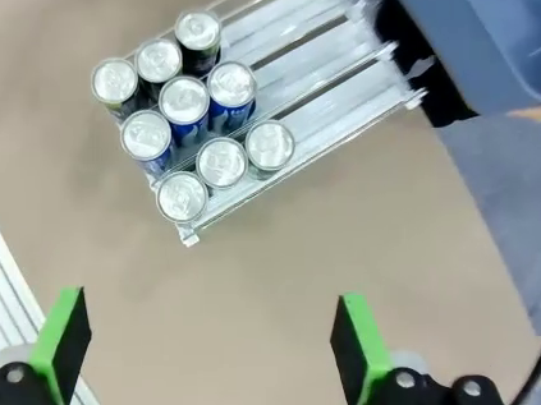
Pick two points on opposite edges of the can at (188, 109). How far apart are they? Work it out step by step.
Actual size ≈ 4.6 cm
Edges: (169, 119), (209, 99)
Size in pixels = sqrt((209 - 169)^2 + (119 - 99)^2) = 45 px
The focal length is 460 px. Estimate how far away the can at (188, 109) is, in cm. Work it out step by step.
Distance from the camera = focal length * actual size / size in pixels = 460 * 4.6 / 45 = 47.0 cm
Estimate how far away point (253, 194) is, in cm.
58.5
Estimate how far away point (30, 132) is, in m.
0.61
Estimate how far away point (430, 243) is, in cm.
58.0
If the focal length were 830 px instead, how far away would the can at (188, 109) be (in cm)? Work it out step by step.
Distance from the camera = focal length * actual size / size in pixels = 830 * 4.6 / 45 = 84.8 cm
